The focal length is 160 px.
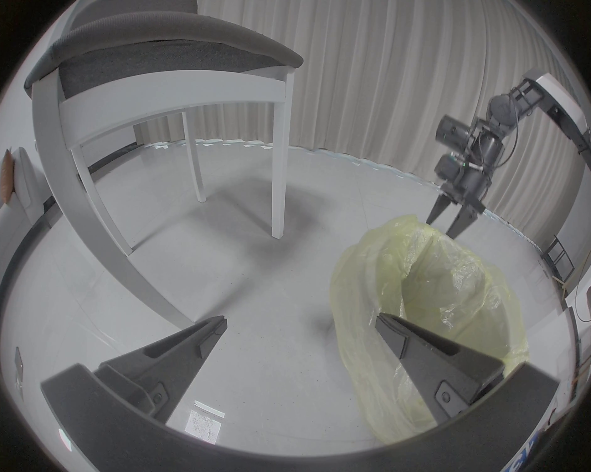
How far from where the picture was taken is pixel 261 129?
47.14 inches

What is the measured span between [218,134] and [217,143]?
3.36 inches

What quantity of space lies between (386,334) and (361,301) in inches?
1.81

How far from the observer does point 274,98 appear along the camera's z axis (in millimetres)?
217

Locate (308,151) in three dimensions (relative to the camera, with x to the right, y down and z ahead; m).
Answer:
(0.103, -0.689, 1.235)

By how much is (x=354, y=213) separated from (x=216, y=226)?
20.67 inches

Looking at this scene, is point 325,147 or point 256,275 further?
point 325,147

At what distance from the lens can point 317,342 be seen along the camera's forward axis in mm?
291

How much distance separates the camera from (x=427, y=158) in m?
1.029

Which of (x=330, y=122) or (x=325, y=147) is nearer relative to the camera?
(x=330, y=122)

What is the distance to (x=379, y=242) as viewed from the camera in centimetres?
15.4

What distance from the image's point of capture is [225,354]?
0.253 meters

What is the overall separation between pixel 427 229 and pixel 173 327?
1.630 feet

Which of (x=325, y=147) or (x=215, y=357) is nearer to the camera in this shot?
(x=215, y=357)

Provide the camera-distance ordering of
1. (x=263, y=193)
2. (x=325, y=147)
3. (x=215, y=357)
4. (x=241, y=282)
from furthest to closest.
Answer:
1. (x=325, y=147)
2. (x=263, y=193)
3. (x=241, y=282)
4. (x=215, y=357)

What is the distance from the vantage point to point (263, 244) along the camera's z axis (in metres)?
0.468

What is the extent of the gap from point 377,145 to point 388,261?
1324 millimetres

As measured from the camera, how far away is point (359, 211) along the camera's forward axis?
0.652 meters

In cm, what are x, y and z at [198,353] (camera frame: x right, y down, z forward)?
(-4.8, 5.8, 6.1)

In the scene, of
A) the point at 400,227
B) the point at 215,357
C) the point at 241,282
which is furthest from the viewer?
the point at 241,282

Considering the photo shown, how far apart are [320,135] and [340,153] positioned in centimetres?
21.7

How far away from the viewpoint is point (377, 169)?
3.728 feet

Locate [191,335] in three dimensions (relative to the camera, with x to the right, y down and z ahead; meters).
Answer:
(-0.051, 0.048, 0.062)
